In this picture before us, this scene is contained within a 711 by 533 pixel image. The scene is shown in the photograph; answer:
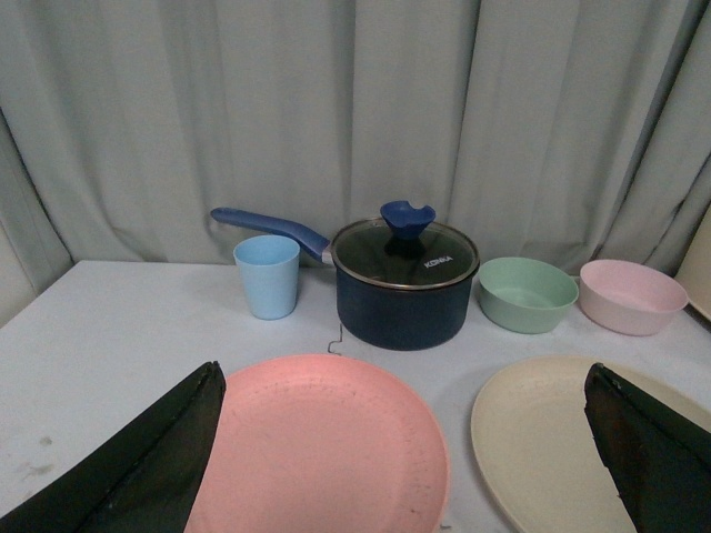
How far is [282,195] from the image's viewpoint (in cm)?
56.8

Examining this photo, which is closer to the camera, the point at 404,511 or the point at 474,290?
the point at 404,511

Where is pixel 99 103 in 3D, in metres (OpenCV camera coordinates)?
(-0.299, -0.198, 0.513)

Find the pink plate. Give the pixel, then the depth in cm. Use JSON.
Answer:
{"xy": [317, 445], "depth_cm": 38.5}

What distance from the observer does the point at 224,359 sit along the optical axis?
1.598 feet

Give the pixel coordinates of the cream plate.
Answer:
(544, 445)

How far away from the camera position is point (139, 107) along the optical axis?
496mm

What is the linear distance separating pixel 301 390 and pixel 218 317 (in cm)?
17.4

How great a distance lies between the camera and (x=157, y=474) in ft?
0.241

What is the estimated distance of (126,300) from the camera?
0.578 meters

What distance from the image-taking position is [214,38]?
1.548 ft

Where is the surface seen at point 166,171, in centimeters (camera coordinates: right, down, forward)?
(-23.3, -12.5, 54.3)

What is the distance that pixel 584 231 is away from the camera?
1.981 feet

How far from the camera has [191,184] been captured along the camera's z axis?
55.5cm

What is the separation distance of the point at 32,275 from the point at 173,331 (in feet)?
0.744

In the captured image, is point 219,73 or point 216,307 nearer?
point 219,73

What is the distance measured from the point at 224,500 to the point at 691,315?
0.603 meters

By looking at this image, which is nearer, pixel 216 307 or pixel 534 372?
pixel 534 372

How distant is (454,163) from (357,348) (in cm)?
25.5
